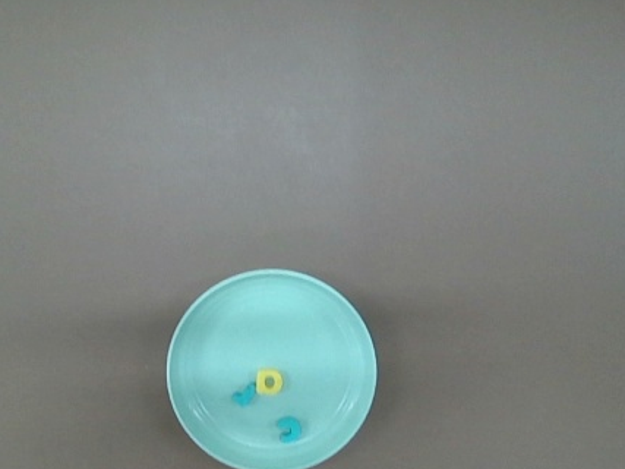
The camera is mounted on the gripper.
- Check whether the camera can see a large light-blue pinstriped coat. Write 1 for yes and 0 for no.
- 0
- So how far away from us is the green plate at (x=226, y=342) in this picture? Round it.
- Approximately 54 cm
